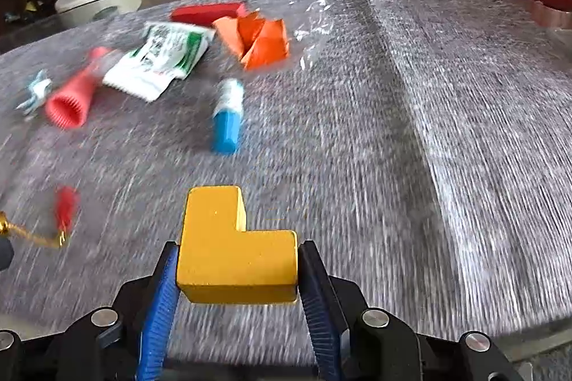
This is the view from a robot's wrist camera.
In pixel coordinates, is x of the yellow L-shaped block near x=225, y=263 minus x of the red tassel near x=66, y=199 positive or negative?
A) positive
B) negative
A) positive
After exchanging the positions of the yellow L-shaped block near x=225, y=263 and the red tassel near x=66, y=199, would the camera see the red tassel near x=66, y=199 as the more distant of the two?
A) yes
B) no
B) no
Which of the yellow L-shaped block near x=225, y=263 or the red tassel near x=66, y=199 would a ball rolled straight from the camera at constant speed hit first, if aimed at each in turn?
A) the yellow L-shaped block
B) the red tassel
A) the yellow L-shaped block
If the red tassel near x=66, y=199 is dragged toward the yellow L-shaped block near x=225, y=263, which side of the red tassel near x=66, y=199 trails, right or left?
A) left
B) right
A) left
